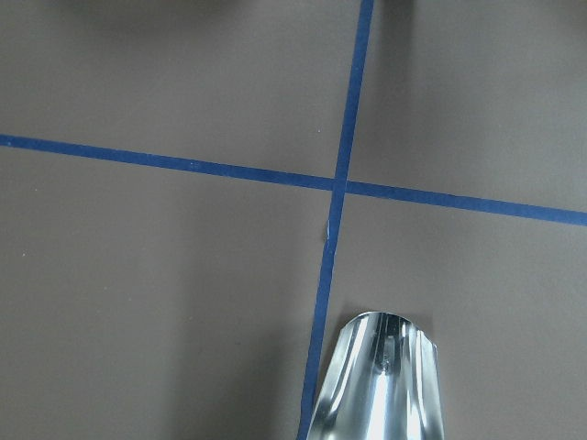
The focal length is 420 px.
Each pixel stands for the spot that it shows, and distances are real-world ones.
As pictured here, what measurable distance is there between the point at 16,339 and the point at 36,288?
0.158ft

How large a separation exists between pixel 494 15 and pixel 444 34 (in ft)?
0.134

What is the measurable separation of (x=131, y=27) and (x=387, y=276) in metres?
0.297

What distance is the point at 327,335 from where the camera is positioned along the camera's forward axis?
0.338 m

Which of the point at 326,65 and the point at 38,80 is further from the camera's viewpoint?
the point at 38,80

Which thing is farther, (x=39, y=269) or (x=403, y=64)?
(x=39, y=269)

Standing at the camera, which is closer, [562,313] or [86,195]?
[562,313]

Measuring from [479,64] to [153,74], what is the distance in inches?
10.38

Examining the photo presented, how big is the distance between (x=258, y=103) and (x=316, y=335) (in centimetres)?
19.4

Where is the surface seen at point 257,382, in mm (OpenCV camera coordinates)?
(-30, 133, 343)

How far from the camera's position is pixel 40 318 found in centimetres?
36.2

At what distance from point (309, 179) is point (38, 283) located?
248 mm

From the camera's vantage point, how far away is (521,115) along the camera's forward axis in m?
0.327

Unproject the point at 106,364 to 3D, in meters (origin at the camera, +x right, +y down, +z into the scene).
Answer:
(-0.158, 0.122, 0.355)

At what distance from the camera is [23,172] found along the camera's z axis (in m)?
0.366

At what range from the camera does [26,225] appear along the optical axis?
1.196 feet

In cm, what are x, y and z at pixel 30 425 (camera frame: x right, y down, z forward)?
(-22.6, 17.8, 36.1)

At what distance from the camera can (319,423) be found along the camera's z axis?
317mm

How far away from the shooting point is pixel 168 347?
0.351 metres

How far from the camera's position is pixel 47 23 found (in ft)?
1.201

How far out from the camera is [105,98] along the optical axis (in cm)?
36.0
